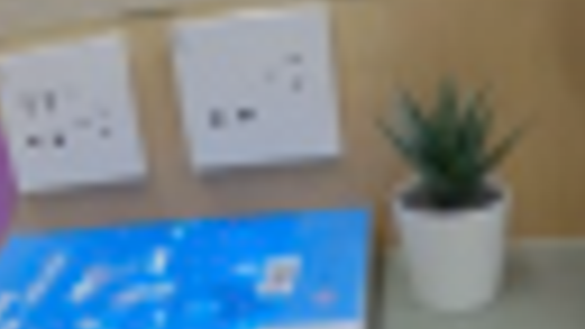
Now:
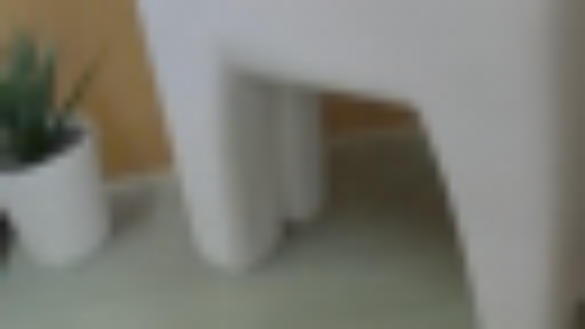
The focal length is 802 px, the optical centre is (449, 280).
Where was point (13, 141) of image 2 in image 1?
[436, 186]
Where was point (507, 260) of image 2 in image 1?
out of view
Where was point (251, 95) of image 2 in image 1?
out of view
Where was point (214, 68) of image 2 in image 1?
out of view
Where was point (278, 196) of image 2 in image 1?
out of view
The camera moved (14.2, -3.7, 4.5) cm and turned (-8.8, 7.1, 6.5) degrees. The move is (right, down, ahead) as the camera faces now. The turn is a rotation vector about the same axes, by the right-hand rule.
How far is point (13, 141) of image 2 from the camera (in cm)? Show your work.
Same point in image 1: (436, 186)
Lens distortion: too large to triangulate
Estimated depth ≈ 33.8 cm
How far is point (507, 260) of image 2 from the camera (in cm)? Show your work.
Same point in image 1: out of view, so can't triangulate
Estimated depth ≈ 26.3 cm
